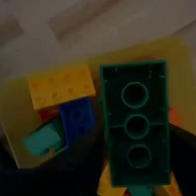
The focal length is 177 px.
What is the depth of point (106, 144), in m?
0.09
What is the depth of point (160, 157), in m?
0.09
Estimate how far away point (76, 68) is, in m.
0.18
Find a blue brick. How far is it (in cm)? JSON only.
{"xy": [77, 117], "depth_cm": 17.8}
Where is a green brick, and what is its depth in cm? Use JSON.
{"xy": [135, 122], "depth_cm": 9.9}
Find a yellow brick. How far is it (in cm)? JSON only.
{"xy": [61, 86], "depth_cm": 17.8}
